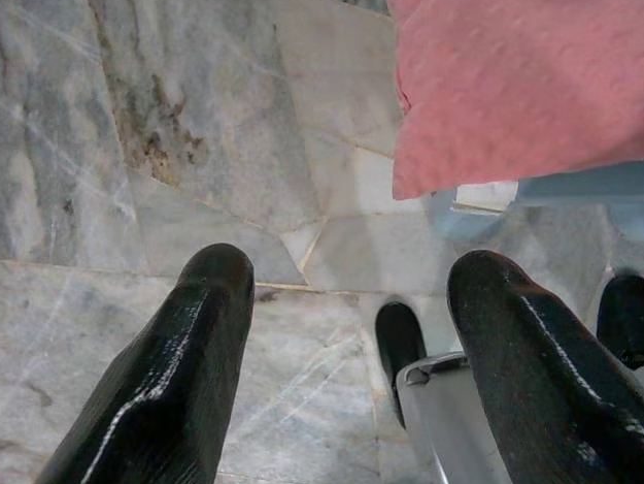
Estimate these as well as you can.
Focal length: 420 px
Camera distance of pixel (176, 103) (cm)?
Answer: 72.6 centimeters
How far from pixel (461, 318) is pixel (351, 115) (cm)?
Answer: 63.1 centimeters
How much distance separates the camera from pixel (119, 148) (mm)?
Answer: 737 millimeters
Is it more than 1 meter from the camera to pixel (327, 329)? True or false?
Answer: false
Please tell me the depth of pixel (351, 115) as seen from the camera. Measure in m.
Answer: 0.688 meters
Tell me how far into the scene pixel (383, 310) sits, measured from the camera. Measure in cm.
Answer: 66.4 centimeters
